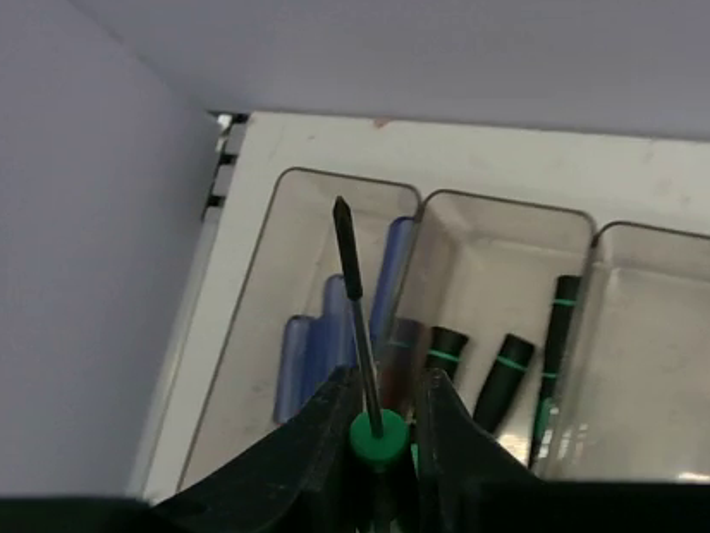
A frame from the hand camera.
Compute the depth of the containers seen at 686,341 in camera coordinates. Roughly 29 centimetres from the viewpoint.
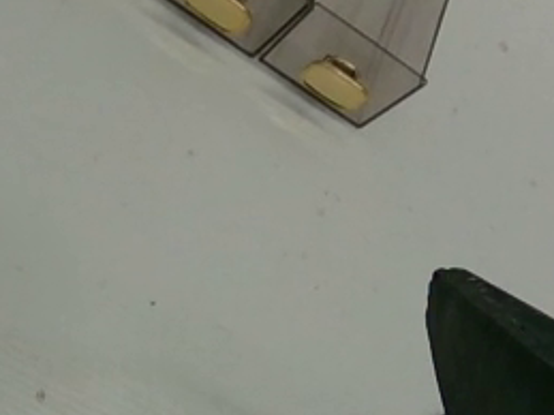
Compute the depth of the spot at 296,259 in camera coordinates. Roughly 47 centimetres from the viewpoint.
